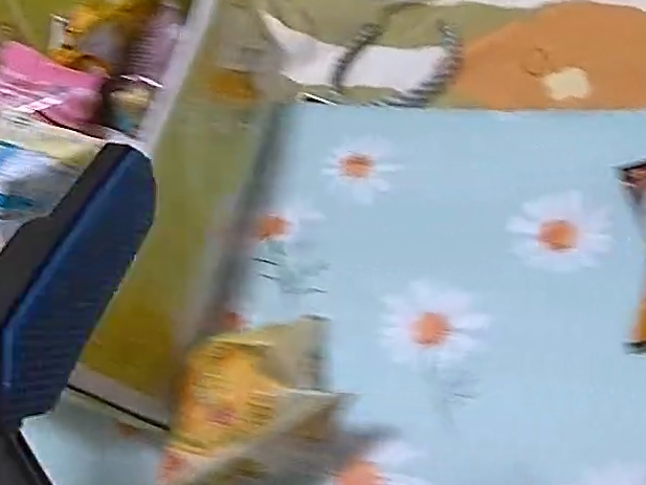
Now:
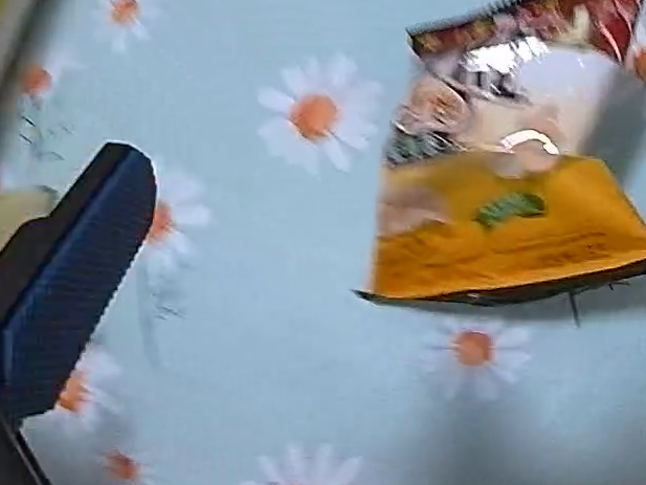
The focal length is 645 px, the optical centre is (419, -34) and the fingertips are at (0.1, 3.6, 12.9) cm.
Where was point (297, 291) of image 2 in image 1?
[570, 358]
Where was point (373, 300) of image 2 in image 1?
[636, 348]
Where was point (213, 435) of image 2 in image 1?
[518, 481]
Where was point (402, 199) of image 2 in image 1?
out of view
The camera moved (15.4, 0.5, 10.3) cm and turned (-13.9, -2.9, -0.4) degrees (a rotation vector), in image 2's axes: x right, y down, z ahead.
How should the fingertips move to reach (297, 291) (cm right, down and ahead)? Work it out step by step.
In image 1: (570, 358)
Lens distortion: too large to triangulate
Estimated depth ≈ 24.5 cm
Right of the camera ≈ -5.2 cm
Down from the camera ≈ 13.8 cm
From the fingertips = (right, down, depth) − fingertips = (-5.2, 13.8, 24.5) − (0.1, 3.6, 12.9) = (-5.3, 10.2, 11.6) cm
Would closing now pinch that exact spot? no
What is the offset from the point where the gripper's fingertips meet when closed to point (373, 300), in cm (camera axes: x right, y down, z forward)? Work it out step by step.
In image 1: (636, 348)
Lens distortion: too large to triangulate
Estimated depth ≈ 23.7 cm
Right of the camera ≈ -1.9 cm
Down from the camera ≈ 13.6 cm
From the fingertips = (right, down, depth) − fingertips = (-1.9, 13.6, 23.7) − (0.1, 3.6, 12.9) = (-2.0, 10.0, 10.8) cm
Would closing now pinch that exact spot? no
